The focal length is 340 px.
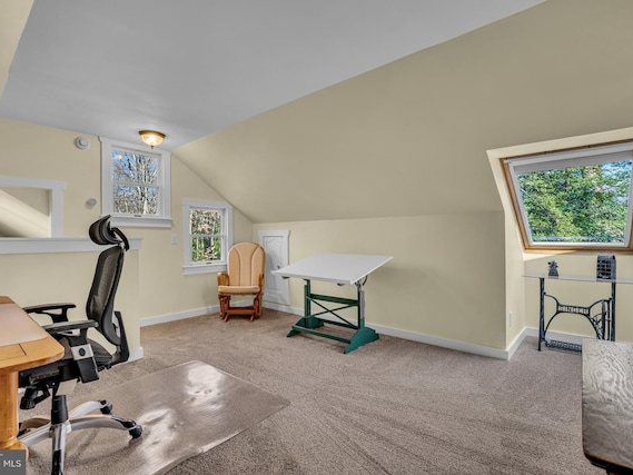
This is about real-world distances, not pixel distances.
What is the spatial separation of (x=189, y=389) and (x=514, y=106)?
9.96 feet

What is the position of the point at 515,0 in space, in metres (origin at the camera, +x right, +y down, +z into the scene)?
(0.95, -1.13, 1.68)

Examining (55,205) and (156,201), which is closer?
(55,205)

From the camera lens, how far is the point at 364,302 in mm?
3837

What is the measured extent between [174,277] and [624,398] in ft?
15.1

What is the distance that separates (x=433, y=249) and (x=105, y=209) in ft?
12.2

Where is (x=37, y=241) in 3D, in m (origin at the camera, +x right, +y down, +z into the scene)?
(-2.15, 0.03, 2.58)

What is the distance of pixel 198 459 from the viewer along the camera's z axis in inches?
68.4

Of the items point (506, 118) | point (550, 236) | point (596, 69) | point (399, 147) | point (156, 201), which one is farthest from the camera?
point (156, 201)

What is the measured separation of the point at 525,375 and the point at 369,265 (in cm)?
158

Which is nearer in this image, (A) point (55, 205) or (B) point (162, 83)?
(B) point (162, 83)

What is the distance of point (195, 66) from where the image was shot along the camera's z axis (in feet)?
7.59

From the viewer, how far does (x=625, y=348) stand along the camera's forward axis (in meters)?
1.24

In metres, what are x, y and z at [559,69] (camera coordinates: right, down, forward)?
(1.38, -0.96, 2.02)

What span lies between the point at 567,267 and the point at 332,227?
2569mm

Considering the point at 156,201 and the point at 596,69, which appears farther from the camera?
the point at 156,201

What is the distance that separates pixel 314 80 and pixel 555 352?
3.35m

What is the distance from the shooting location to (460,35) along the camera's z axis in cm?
198

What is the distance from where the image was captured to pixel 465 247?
3.45 m

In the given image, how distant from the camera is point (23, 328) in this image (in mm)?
1416

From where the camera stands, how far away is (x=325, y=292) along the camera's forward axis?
458 centimetres

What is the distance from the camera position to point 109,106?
118 inches

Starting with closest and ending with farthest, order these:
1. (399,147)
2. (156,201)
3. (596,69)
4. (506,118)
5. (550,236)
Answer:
(596,69)
(506,118)
(399,147)
(550,236)
(156,201)
